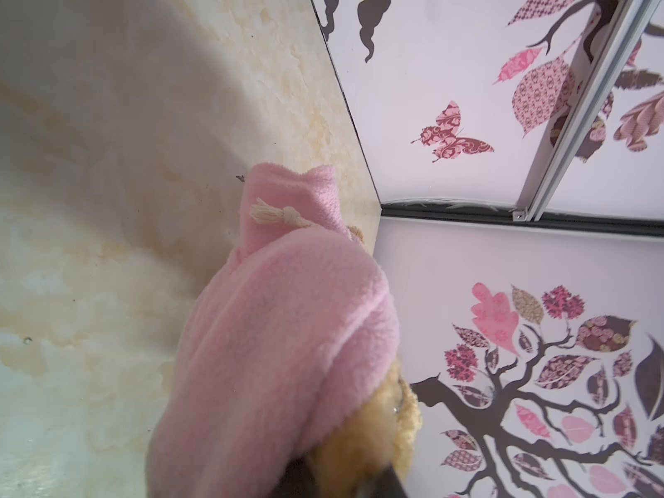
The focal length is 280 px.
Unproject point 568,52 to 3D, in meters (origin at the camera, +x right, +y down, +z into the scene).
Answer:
(0.378, -0.293, 0.430)

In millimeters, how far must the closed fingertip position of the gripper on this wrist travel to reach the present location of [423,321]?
762

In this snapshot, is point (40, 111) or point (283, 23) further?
point (283, 23)

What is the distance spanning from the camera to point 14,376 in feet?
0.546

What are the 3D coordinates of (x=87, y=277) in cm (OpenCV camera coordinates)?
(-16.8, 1.8, 19.3)

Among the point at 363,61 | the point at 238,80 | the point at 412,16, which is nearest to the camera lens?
the point at 238,80

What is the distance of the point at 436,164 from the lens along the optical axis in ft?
2.439

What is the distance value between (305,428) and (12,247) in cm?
20.0

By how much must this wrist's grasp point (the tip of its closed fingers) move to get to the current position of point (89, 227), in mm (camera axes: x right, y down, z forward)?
(-165, -61, 93)

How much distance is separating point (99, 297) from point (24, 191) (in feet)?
0.250

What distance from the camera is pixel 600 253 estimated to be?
0.714 meters

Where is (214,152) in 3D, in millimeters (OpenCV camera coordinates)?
(-118, -91, 277)

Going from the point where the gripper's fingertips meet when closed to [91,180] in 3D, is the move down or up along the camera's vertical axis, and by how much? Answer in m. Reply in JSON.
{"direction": "up", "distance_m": 0.090}

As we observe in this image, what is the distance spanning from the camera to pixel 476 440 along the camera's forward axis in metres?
0.666

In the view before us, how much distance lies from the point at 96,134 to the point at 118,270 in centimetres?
9.0

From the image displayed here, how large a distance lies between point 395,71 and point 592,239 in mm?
672

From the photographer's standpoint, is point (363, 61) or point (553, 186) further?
point (553, 186)

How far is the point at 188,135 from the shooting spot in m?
0.248

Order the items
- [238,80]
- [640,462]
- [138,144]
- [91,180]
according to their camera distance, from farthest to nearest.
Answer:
1. [640,462]
2. [238,80]
3. [138,144]
4. [91,180]

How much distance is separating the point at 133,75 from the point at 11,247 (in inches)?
5.16

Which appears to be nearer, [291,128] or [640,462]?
[291,128]

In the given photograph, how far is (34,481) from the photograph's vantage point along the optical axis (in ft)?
0.597

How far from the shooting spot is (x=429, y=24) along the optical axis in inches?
17.59

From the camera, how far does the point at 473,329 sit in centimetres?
75.0

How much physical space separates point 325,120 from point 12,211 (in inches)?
16.50

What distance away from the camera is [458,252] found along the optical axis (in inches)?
32.99

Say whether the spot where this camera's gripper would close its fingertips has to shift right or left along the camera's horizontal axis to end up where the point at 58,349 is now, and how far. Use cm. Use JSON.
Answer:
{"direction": "left", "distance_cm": 17.7}
